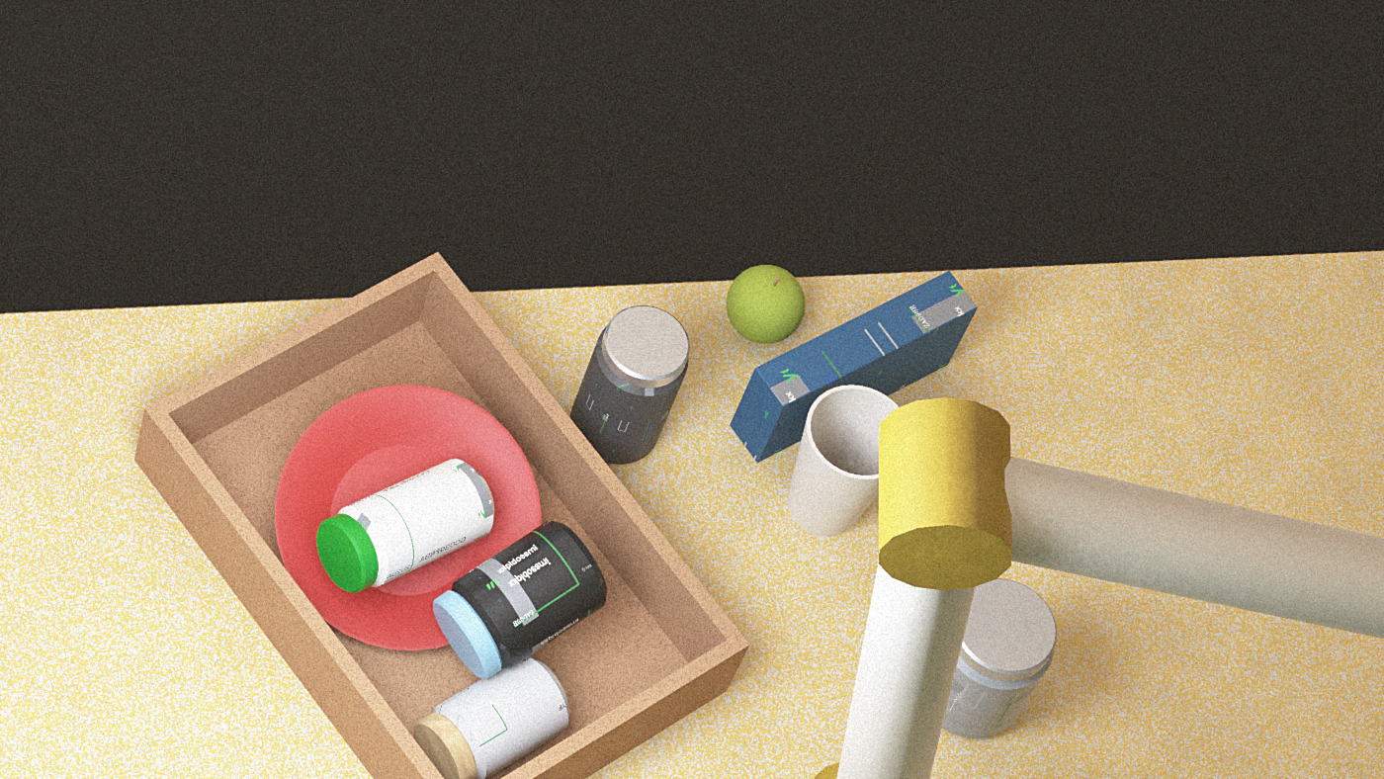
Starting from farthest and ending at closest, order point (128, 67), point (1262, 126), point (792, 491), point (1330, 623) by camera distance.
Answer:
point (1262, 126) → point (128, 67) → point (792, 491) → point (1330, 623)

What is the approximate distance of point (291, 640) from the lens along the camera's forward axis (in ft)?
9.470

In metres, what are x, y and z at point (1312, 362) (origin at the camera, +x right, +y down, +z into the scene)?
(0.490, -0.021, 3.240)

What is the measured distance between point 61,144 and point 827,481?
3.746ft

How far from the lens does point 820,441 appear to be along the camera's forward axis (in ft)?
10.001

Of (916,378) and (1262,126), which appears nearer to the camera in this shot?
(916,378)

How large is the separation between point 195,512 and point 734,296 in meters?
0.456

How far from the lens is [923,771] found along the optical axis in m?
2.692

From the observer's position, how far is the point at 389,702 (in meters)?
2.912

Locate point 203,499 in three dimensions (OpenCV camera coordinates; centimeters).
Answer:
(-34.5, 7.8, 289.8)

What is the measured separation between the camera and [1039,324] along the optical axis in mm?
3202

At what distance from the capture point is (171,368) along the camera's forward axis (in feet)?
9.892

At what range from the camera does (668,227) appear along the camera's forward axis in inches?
155.27

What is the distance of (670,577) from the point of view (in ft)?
9.646

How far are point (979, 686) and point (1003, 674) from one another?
0.079ft

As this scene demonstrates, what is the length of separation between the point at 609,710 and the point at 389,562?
20.6 cm

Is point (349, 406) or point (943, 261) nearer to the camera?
point (349, 406)
